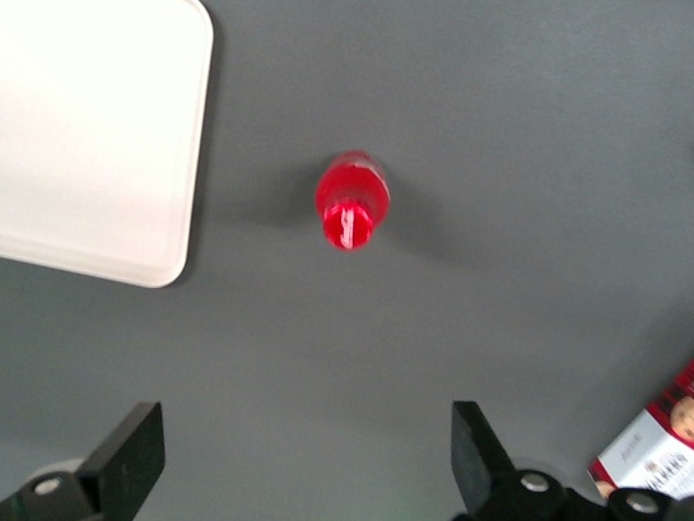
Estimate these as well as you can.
Query: Give an estimate of the distance between pixel <474, 135> and pixel <155, 88>. [centimetres] Tell me briefly.
Result: Estimated: 28.7cm.
Query: Can you tell if pixel <155, 88> is more than 30cm away from the camera? Write 1 for yes and 0 for no.
Result: 1
Query: Could you estimate how far pixel <471, 306> is from the camera? [centimetres] Tell me briefly.
Result: 48.7cm or so.
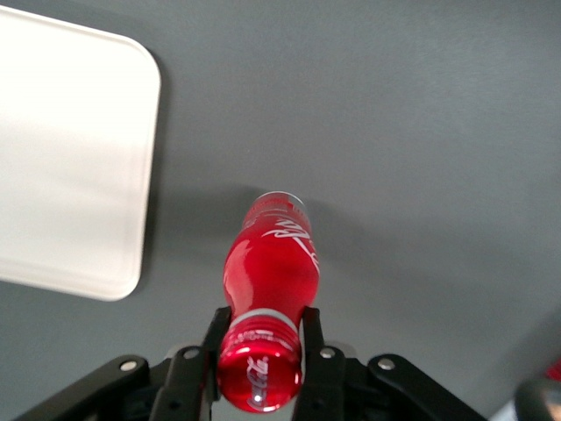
Query: Give an estimate of the distance between pixel <55, 396> and pixel <248, 273>. [centimetres] Tell me briefly.
Result: Estimated: 8.6cm.
Query: Can you tell if pixel <533, 376> is more than 100cm away from the camera? Write 1 for yes and 0 for no.
Result: 0
Query: Could you estimate how far pixel <248, 273> is from the camera? [centimetres] Tell me briefly.
Result: 16.0cm or so.
